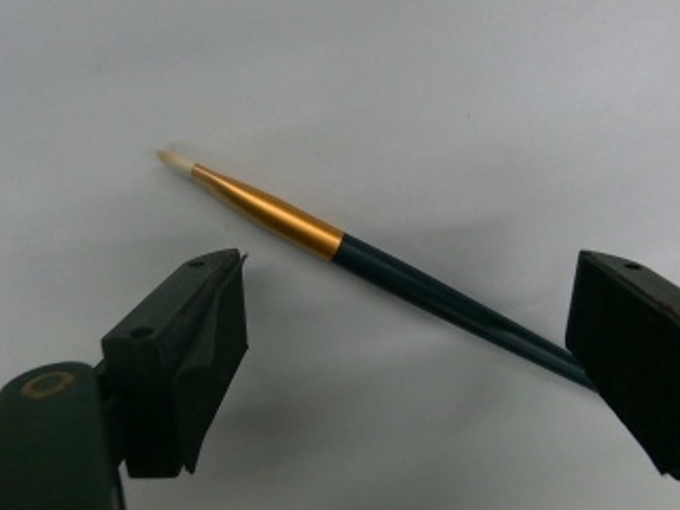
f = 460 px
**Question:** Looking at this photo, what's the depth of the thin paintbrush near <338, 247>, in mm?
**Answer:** ~106mm

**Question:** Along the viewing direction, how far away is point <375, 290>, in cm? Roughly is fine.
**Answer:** ~11cm

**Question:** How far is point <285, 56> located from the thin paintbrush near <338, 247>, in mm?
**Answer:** ~45mm

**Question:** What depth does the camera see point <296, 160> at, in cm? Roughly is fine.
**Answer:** ~11cm

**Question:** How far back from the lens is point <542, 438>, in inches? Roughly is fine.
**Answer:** ~5in

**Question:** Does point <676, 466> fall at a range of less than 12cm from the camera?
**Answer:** Yep

